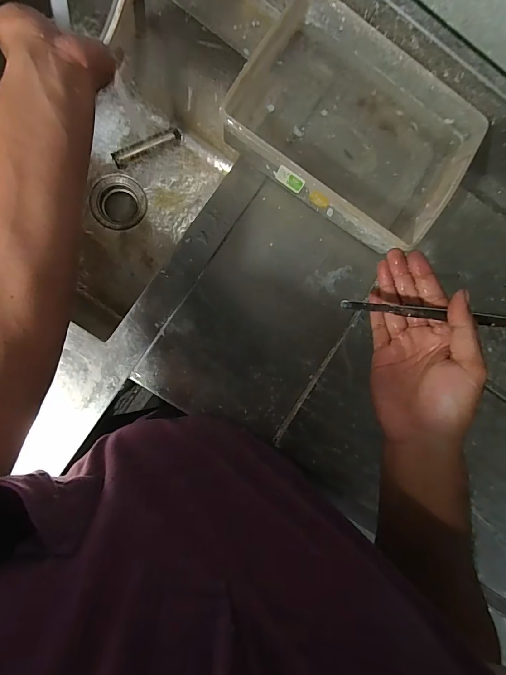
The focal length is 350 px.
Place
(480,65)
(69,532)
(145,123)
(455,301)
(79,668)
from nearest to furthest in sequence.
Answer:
(79,668) → (69,532) → (455,301) → (480,65) → (145,123)

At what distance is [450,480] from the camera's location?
0.936ft

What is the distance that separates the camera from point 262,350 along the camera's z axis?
44.6cm

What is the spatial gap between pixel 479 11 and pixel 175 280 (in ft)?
1.448

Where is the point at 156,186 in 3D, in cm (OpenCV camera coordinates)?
(-20.1, -31.5, 71.0)

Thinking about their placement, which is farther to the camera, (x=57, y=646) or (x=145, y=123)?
(x=145, y=123)

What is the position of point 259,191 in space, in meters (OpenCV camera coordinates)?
(0.008, -0.190, 0.444)

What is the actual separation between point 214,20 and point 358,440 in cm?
56.6

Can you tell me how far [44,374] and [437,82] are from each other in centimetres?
52.1

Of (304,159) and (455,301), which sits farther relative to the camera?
(304,159)

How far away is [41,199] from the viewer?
0.237m

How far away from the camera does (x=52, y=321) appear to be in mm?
251

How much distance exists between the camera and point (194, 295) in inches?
17.05

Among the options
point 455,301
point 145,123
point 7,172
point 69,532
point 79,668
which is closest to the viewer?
point 79,668

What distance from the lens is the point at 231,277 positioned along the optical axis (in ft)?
1.438

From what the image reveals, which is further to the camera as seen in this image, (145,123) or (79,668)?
(145,123)

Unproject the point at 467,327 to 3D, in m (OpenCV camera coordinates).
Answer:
(0.167, -0.008, 0.275)

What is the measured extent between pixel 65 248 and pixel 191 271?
188 mm

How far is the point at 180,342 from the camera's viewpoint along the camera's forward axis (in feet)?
1.417

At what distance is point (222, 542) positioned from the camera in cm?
19.8

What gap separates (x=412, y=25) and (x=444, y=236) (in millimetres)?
238

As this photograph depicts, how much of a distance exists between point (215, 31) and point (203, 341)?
1.302 ft

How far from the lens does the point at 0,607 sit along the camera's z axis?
143mm
